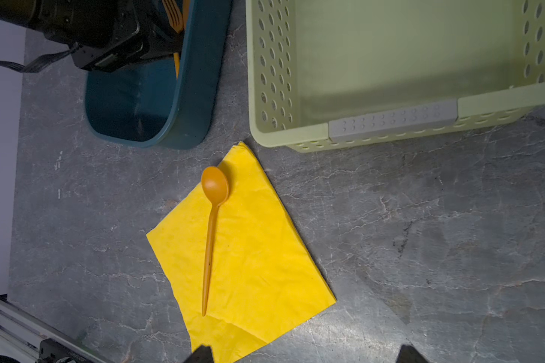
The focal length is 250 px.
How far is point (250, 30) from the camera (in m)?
0.20
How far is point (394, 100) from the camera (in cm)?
23.7
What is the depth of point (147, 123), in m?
0.36
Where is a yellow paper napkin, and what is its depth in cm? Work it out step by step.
Location: (268, 287)
Edges: (190, 192), (273, 340)
Span in the image = √((273 - 190)² + (340 - 192)²) = 170 px
Real span ≈ 20.1 cm
Distance = focal length · real span / span in the image = 250 · 20.1 / 170 = 29.6 cm
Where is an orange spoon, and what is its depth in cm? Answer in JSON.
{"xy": [214, 181], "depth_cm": 29.9}
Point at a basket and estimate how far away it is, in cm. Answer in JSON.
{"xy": [364, 72], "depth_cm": 24.7}
